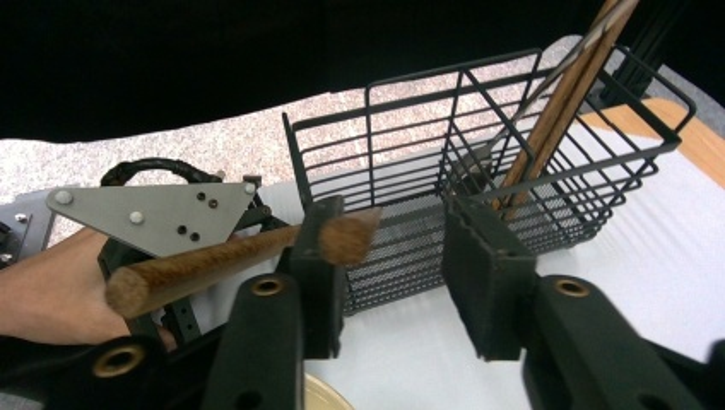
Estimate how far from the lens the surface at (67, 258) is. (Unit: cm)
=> That's 21.9 centimeters.
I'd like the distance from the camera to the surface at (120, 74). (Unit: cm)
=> 89.6 centimeters from the camera.
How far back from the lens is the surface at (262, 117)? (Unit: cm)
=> Roughly 140.2 centimeters from the viewpoint.
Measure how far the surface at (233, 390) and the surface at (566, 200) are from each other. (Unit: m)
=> Looks like 0.311 meters.
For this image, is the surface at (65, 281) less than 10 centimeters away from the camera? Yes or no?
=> no
